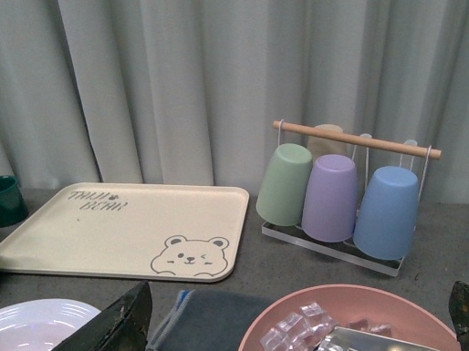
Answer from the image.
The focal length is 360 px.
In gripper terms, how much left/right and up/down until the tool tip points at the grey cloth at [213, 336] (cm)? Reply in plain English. It needs 6.6cm left and 26.9cm down.
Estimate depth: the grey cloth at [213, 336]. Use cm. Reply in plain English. Close to 42.0cm.
